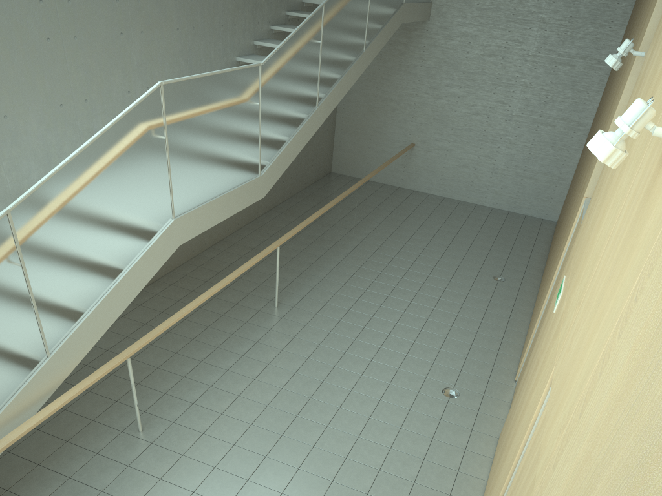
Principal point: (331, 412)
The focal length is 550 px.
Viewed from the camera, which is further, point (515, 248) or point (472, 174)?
point (472, 174)

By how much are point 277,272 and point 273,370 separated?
1458 mm

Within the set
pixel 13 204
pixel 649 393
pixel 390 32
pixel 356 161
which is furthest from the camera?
pixel 356 161

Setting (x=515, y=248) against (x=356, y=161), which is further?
(x=356, y=161)

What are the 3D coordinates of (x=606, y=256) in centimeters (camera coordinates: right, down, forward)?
(108, -61, 215)

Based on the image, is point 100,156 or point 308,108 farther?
point 308,108

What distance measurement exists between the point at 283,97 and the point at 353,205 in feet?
15.0

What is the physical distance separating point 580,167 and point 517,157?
8.62 feet

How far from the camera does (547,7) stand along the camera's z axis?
8.78 metres

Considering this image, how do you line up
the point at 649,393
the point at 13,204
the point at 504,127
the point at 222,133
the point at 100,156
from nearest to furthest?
the point at 649,393 < the point at 13,204 < the point at 100,156 < the point at 222,133 < the point at 504,127

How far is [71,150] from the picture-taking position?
5.35 metres

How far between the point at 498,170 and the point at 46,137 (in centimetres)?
813

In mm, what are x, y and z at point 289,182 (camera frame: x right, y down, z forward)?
(-756, -4170, 9956)

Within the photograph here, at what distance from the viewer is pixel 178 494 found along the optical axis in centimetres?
447

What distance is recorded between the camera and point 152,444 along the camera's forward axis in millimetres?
4885

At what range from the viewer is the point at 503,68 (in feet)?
31.0

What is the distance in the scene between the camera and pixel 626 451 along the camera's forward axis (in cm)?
101

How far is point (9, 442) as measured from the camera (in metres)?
3.57

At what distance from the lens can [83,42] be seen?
510cm

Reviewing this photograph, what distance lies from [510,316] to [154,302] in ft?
15.2

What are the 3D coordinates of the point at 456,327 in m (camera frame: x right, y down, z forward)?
(1.60, -1.09, 7.01)

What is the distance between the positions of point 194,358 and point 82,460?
1.76 metres

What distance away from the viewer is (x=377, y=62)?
33.3ft
